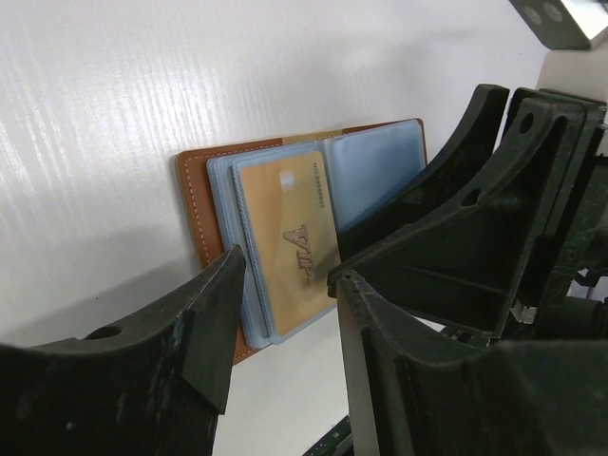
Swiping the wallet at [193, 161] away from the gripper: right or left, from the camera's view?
left
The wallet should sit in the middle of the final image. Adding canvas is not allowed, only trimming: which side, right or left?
right
